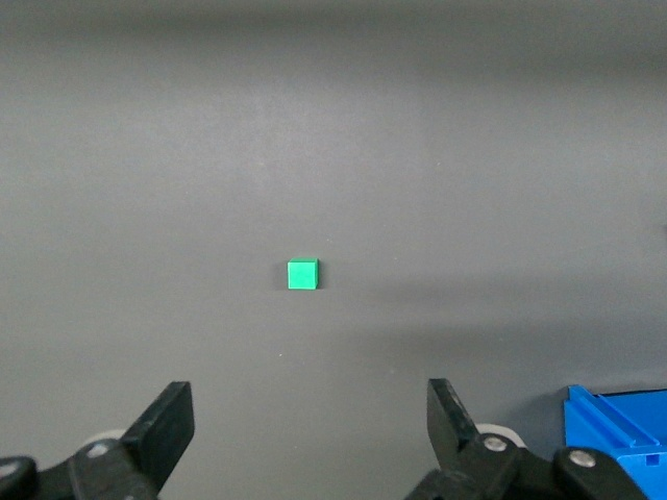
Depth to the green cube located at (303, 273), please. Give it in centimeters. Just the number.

53

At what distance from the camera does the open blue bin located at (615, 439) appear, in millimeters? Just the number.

452

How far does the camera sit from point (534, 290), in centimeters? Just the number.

55

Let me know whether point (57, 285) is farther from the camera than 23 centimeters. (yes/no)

yes

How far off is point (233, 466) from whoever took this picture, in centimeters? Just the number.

60

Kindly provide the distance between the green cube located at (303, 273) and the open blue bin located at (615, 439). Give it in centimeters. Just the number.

41

